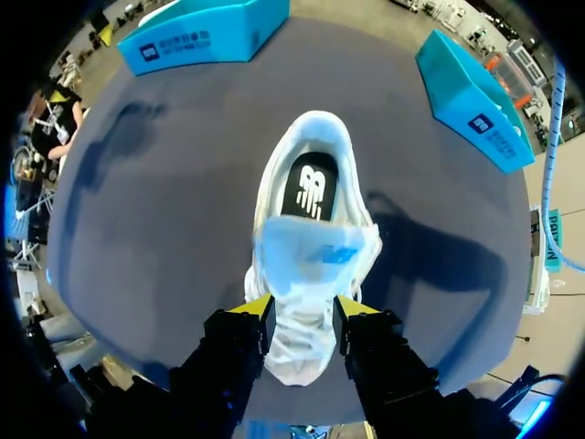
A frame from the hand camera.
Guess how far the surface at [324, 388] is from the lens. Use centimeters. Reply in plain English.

Measured from the camera, the surface at [324, 388] is 21.3 cm away.

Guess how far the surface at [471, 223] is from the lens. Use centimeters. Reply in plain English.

Measured from the camera, the surface at [471, 223] is 28.3 cm away.

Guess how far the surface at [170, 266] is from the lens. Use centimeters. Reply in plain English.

Measured from the camera, the surface at [170, 266] is 21.3 cm away.

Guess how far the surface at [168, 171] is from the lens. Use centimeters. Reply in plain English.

Measured from the camera, the surface at [168, 171] is 22.8 cm away.

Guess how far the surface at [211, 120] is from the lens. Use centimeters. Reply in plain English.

Measured from the camera, the surface at [211, 120] is 24.6 cm away.

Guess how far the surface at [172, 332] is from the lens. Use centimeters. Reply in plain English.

Measured from the camera, the surface at [172, 332] is 19.8 cm away.

